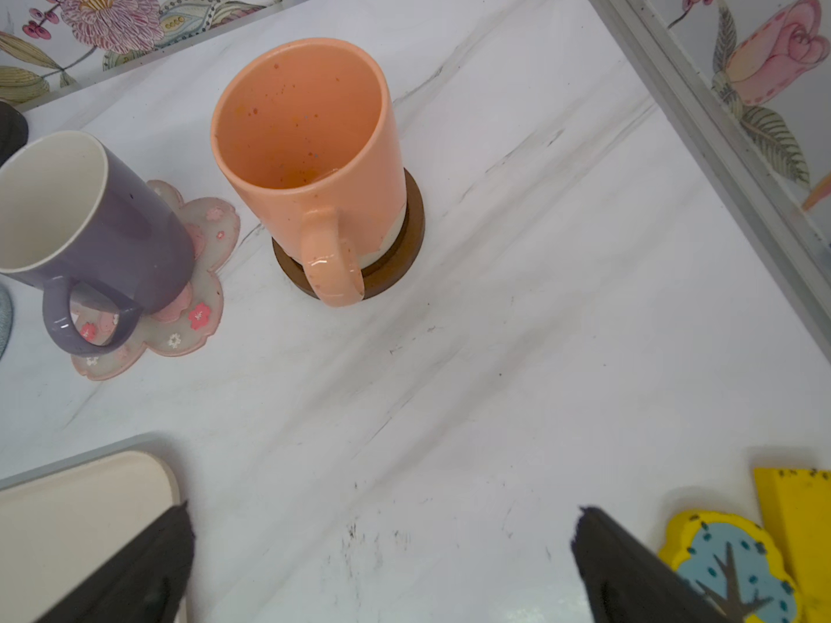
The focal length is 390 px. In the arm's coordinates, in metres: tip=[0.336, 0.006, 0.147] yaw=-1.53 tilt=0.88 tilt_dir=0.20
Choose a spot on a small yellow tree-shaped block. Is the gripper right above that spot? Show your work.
Small yellow tree-shaped block: at (723, 554)
Where the gripper would land: (421, 505)
Offset right in the image ≈ 0.133 m
Offset up in the image ≈ -0.017 m
Image right, in the arm's axes = (cos(yaw), sin(yaw)) = (cos(-1.53), sin(-1.53)) = (0.041, -0.999)
Image up, in the arm's axes = (-sin(yaw), cos(yaw)) = (0.999, 0.041)
Move = offset right · image right + offset up · image up = 0.133 · (0.041, -0.999) + (-0.017) · (0.999, 0.041) = (-0.012, -0.134) m
New position = tip + move = (0.336, 0.006) + (-0.012, -0.134) = (0.324, -0.128) m
Length of the move = √((-0.012)² + (-0.134)²) = 0.135 m
Lined up (within 0.02 m)? 0.135 ≥ 0.02, so no
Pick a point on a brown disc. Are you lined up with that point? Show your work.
Brown disc: at (389, 268)
Where the gripper would land: (421, 505)
Offset right in the image ≈ -0.013 m
Offset up in the image ≈ 0.133 m
Image right, in the arm's axes = (cos(yaw), sin(yaw)) = (cos(-1.53), sin(-1.53)) = (0.041, -0.999)
Image up, in the arm's axes = (-sin(yaw), cos(yaw)) = (0.999, 0.041)
Move = offset right · image right + offset up · image up = -0.013 · (0.041, -0.999) + 0.133 · (0.999, 0.041) = (0.132, 0.018) m
New position = tip + move = (0.336, 0.006) + (0.132, 0.018) = (0.468, 0.024) m
Length of the move = √(0.132² + 0.018²) = 0.133 m
Lined up (within 0.02 m)? 0.133 ≥ 0.02, so no
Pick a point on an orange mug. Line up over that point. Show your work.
Orange mug: at (304, 137)
Where the gripper would land: (421, 505)
Offset right in the image ≈ -0.058 m
Offset up in the image ≈ 0.201 m
Image right, in the arm's axes = (cos(yaw), sin(yaw)) = (cos(-1.53), sin(-1.53)) = (0.041, -0.999)
Image up, in the arm's axes = (-sin(yaw), cos(yaw)) = (0.999, 0.041)
Move = offset right · image right + offset up · image up = -0.058 · (0.041, -0.999) + 0.201 · (0.999, 0.041) = (0.198, 0.066) m
New position = tip + move = (0.336, 0.006) + (0.198, 0.066) = (0.534, 0.072) m
Length of the move = √(0.198² + 0.066²) = 0.209 m
Already lined up (within 0.02 m)? 0.209 ≥ 0.02, so no
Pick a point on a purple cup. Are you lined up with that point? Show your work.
Purple cup: at (67, 212)
Where the gripper would land: (421, 505)
Offset right in the image ≈ -0.221 m
Offset up in the image ≈ 0.169 m
Image right, in the arm's axes = (cos(yaw), sin(yaw)) = (cos(-1.53), sin(-1.53)) = (0.041, -0.999)
Image up, in the arm's axes = (-sin(yaw), cos(yaw)) = (0.999, 0.041)
Move = offset right · image right + offset up · image up = -0.221 · (0.041, -0.999) + 0.169 · (0.999, 0.041) = (0.160, 0.228) m
New position = tip + move = (0.336, 0.006) + (0.160, 0.228) = (0.496, 0.234) m
Length of the move = √(0.160² + 0.228²) = 0.279 m
Lined up (within 0.02 m)? 0.279 ≥ 0.02, so no
